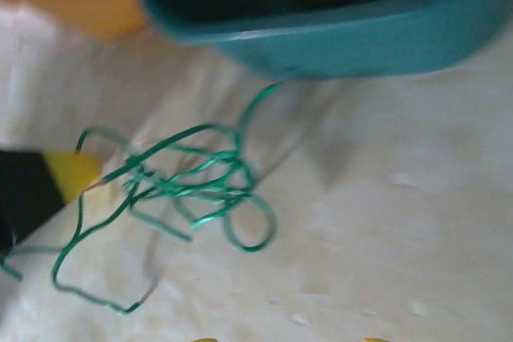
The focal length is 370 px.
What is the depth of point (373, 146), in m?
0.169
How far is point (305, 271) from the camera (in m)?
0.178
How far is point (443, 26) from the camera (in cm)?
11.4
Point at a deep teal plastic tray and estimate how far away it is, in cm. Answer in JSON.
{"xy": [285, 32], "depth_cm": 11.8}
